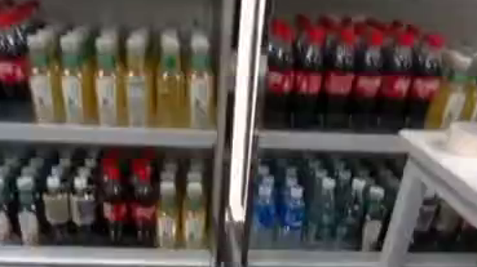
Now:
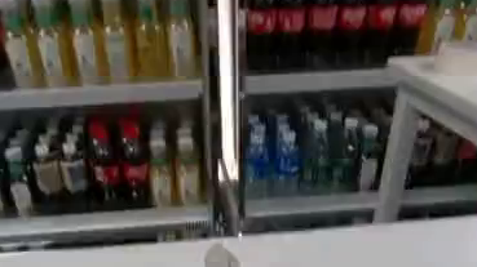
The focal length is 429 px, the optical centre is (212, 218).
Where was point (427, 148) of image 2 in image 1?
[431, 216]
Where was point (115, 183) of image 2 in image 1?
[122, 221]
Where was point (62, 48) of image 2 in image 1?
[85, 88]
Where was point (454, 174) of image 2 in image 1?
[455, 241]
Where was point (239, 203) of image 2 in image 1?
[243, 251]
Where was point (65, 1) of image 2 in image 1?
[92, 45]
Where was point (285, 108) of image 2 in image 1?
[295, 161]
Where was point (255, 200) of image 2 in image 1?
[258, 250]
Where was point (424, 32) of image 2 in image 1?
[435, 105]
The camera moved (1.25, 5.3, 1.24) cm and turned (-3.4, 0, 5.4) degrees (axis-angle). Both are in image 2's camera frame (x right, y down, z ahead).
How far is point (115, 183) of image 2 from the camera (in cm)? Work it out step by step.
Match in image 1: (122, 221)
Lens distortion: small
With the camera's turn undone = (122, 221) rotated by (3.4, 0, -5.4) degrees = (121, 204)
Shift in y = 204 - 183 = 21 px
Pixels from centre = 204 - 218 = -14 px
Depth = (focal length * move down - pixels from centre * move ahead) / shift = (429 * 5.3 - (-14) * 1.24) / 21 = (2273.7 - (-17.36)) / 21 = 2291.06 / 21 = 109.1 cm
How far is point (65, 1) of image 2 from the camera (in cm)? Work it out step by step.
Match in image 1: (92, 45)
Lens distortion: small
With the camera's turn undone = (92, 45) rotated by (3.4, 0, -5.4) degrees = (72, 27)
Shift in y = 27 - 1 = 26 px
Pixels from centre = 27 - 218 = -191 px
Depth = (focal length * move down - pixels from centre * move ahead) / shift = (429 * 5.3 - (-191) * 1.24) / 26 = (2273.7 - (-236.84)) / 26 = 2510.54 / 26 = 96.6 cm
